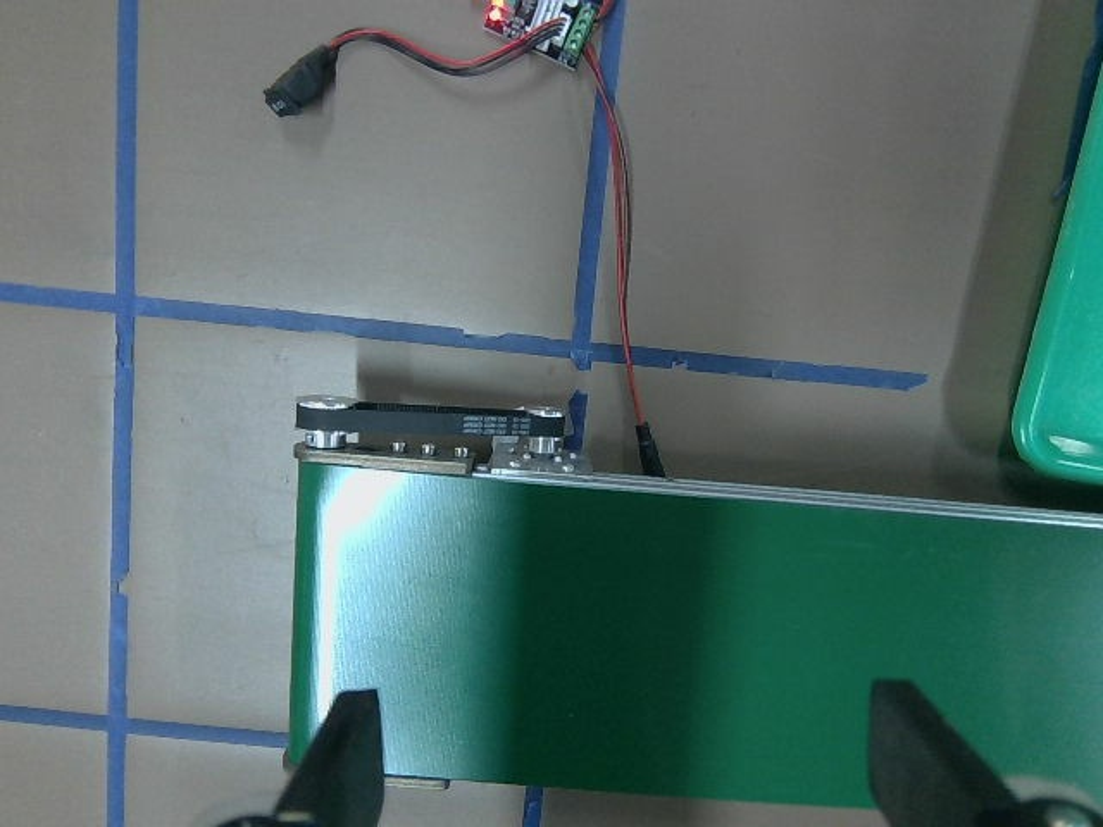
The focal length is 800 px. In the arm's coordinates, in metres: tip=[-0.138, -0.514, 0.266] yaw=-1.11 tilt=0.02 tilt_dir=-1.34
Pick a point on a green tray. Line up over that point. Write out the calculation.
Green tray: at (1059, 409)
Going straight down, the gripper lands at: (578, 493)
Gap right in the image: about 0.258 m
Gap up in the image: about 0.024 m
Image right, in the arm's axes = (cos(yaw), sin(yaw)) = (cos(-1.11), sin(-1.11)) = (0.445, -0.896)
Image up, in the arm's axes = (-sin(yaw), cos(yaw)) = (0.896, 0.445)
Move = gap right * image right + gap up * image up = 0.258 * (0.445, -0.896) + 0.024 * (0.896, 0.445) = (0.136, -0.220) m
Target = tip + move = (-0.138, -0.514) + (0.136, -0.220) = (-0.002, -0.734) m
Distance to move = sqrt(0.136^2 + (-0.220)^2) = 0.259 m
Lined up before moving (within 0.02 m)? 0.259 >= 0.02, so no
